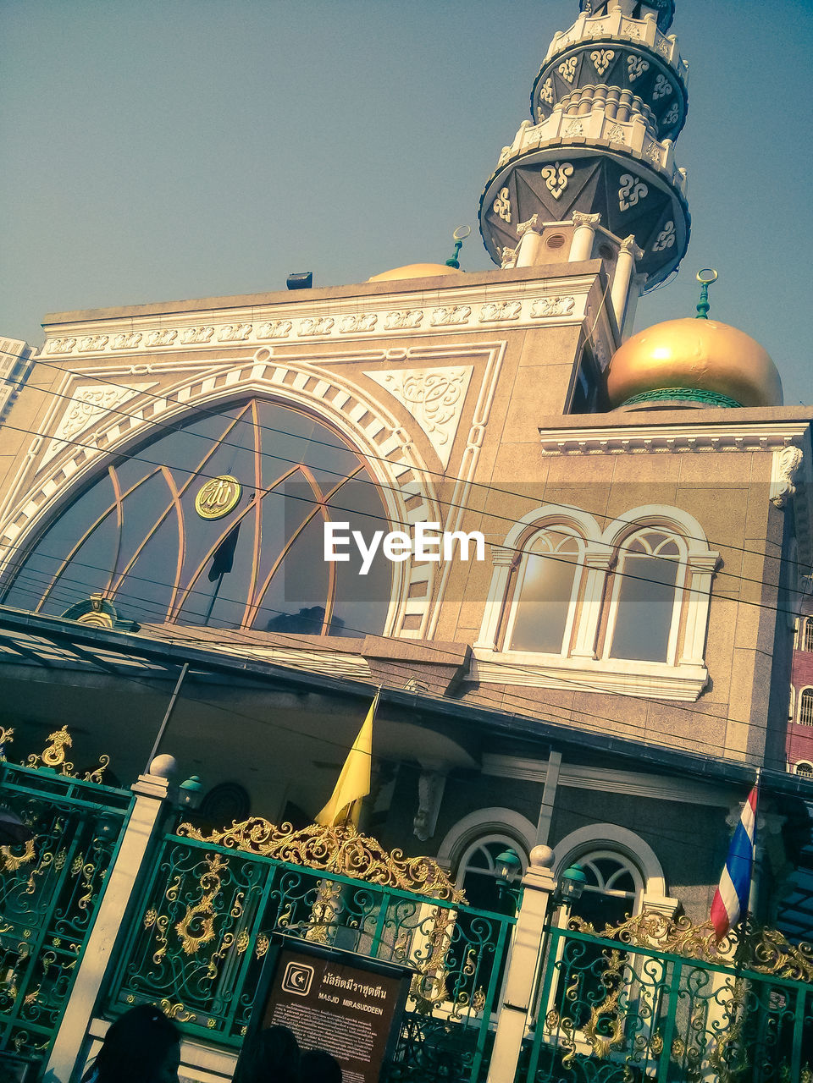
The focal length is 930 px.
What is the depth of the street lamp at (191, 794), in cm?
802.3
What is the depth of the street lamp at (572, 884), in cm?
787.5
